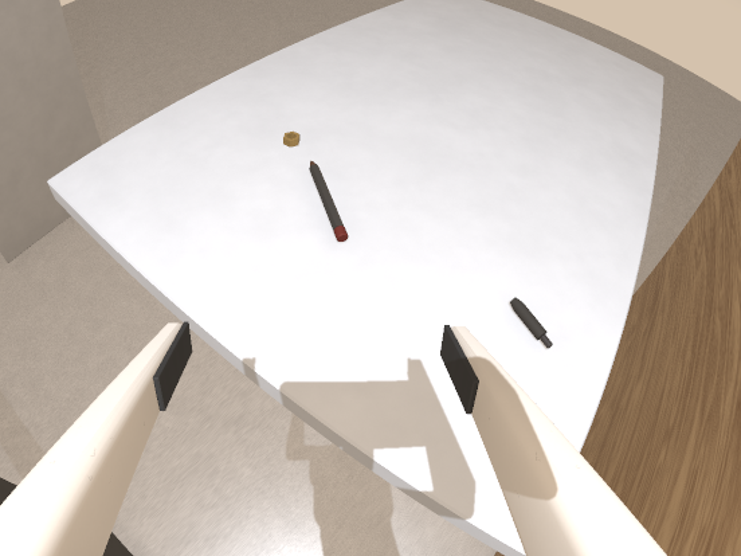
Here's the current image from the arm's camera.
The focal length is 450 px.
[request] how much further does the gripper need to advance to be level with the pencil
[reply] 24.8 cm
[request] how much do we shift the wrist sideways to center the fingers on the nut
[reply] 2.7 cm to the left
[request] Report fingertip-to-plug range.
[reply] 22.7 cm
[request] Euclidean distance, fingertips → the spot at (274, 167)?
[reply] 31.1 cm
